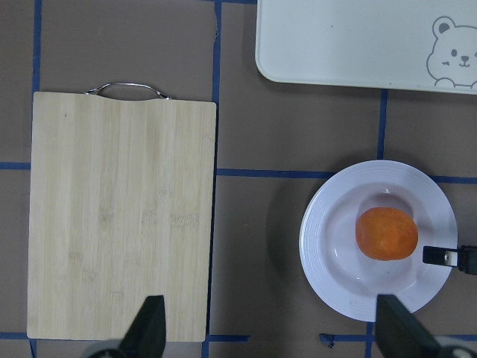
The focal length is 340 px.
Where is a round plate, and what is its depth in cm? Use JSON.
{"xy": [346, 279], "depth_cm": 49.2}
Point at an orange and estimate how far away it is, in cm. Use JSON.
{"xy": [386, 231], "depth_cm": 43.5}
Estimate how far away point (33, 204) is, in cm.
46.2
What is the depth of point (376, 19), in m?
0.484
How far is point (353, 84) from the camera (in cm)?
48.4
